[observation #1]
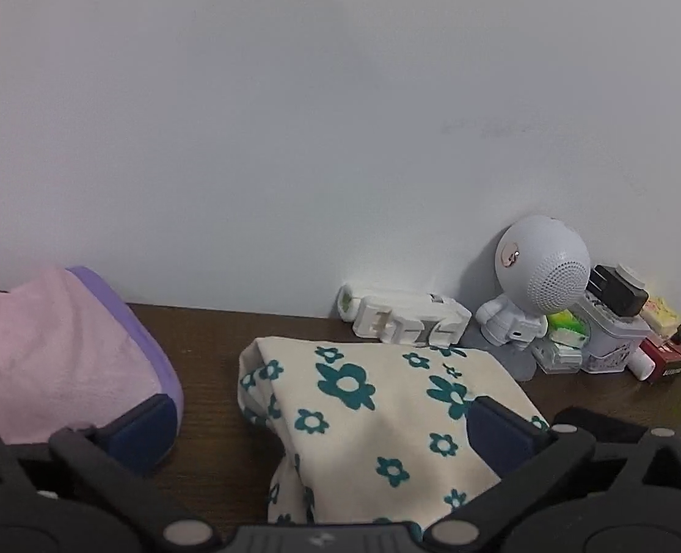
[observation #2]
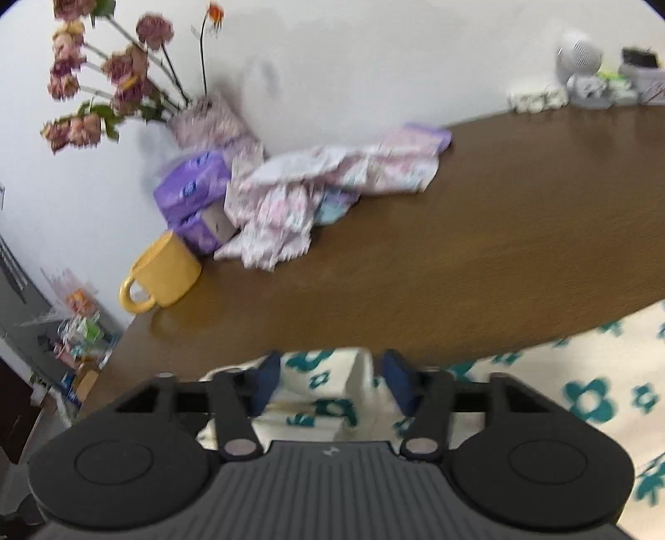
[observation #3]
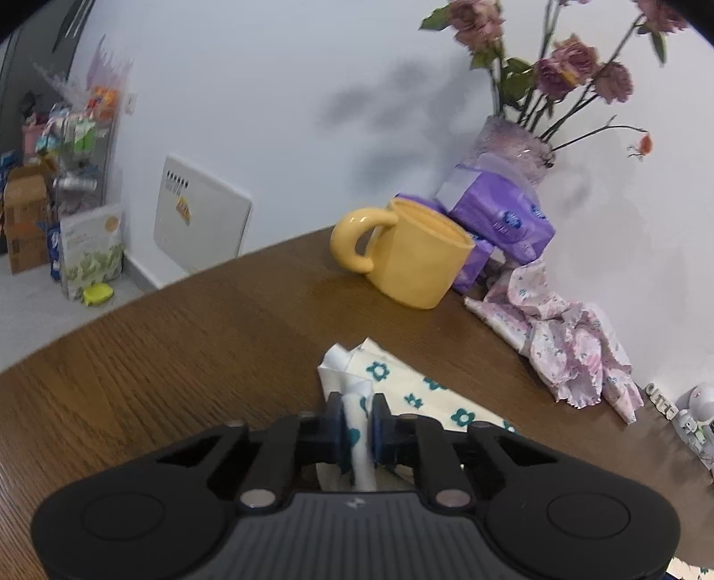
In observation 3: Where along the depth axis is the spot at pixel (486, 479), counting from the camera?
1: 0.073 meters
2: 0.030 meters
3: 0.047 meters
1: 0.073 meters
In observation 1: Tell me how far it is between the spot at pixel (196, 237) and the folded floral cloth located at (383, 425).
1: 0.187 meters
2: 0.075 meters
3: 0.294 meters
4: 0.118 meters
1: 0.187 meters
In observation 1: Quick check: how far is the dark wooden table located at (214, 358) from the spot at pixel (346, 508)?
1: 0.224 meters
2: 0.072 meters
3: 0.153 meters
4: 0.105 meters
3: 0.153 meters
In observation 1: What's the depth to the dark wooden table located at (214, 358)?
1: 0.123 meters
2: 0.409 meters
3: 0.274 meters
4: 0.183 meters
3: 0.274 meters
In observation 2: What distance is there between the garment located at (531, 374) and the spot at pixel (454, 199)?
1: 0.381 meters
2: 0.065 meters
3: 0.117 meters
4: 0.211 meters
4: 0.211 meters
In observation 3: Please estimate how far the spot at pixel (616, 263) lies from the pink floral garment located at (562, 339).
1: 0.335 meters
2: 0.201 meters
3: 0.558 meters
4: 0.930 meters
1: 0.335 meters
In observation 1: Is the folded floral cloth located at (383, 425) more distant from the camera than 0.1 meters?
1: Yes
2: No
1: Yes
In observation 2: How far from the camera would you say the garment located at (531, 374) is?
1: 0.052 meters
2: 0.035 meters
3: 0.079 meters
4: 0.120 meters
4: 0.120 meters
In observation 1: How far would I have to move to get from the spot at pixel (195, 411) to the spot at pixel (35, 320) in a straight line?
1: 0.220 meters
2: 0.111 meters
2: 0.111 meters
